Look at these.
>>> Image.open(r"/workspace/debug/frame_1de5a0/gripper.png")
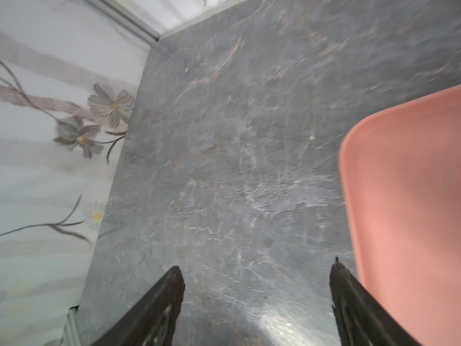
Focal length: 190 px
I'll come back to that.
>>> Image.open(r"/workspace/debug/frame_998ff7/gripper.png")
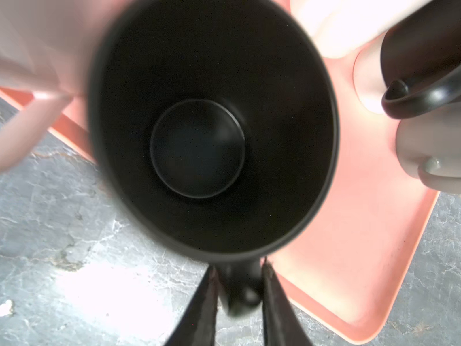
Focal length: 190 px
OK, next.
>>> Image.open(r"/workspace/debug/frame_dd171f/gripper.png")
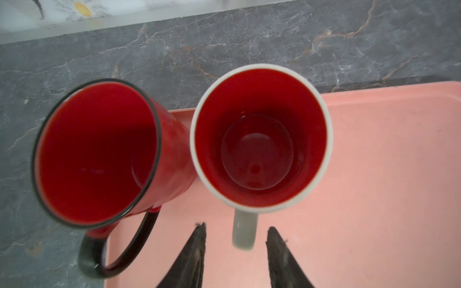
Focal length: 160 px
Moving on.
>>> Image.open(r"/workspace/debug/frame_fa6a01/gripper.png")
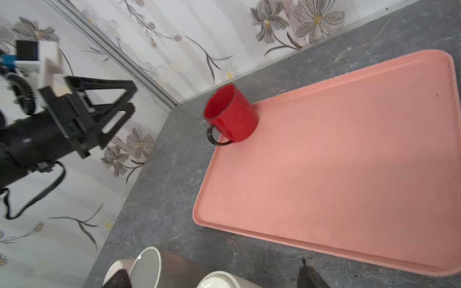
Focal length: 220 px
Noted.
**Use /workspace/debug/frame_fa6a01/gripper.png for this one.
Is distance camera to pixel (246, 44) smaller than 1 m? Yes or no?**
yes

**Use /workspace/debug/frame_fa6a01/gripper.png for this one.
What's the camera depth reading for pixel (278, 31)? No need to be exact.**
0.56 m

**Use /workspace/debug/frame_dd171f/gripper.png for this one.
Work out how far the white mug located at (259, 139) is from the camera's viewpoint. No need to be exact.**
0.17 m

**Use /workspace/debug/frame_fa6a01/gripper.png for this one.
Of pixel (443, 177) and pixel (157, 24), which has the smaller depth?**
pixel (443, 177)

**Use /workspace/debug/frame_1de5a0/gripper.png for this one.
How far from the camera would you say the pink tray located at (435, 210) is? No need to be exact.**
0.12 m

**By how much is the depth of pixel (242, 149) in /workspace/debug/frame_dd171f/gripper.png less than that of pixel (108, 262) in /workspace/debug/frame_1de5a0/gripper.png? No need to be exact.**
0.31 m

